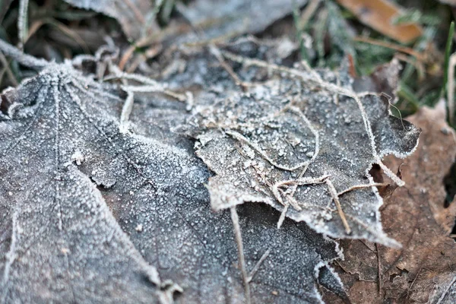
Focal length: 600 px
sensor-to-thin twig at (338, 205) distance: 20 cm.
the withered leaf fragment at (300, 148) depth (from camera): 21 cm.
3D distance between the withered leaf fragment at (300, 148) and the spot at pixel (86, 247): 8 cm.
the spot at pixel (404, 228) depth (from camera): 22 cm.
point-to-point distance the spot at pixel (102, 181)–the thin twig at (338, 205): 8 cm.
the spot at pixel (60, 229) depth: 19 cm.
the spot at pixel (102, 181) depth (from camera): 20 cm.
